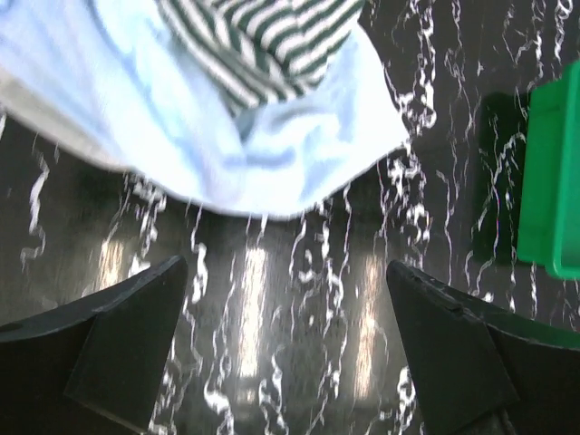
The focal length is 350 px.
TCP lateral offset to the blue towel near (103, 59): 13.8 cm left.
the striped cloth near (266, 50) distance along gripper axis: 20.4 cm.
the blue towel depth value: 25.9 cm.
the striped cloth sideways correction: 1.9 cm left.
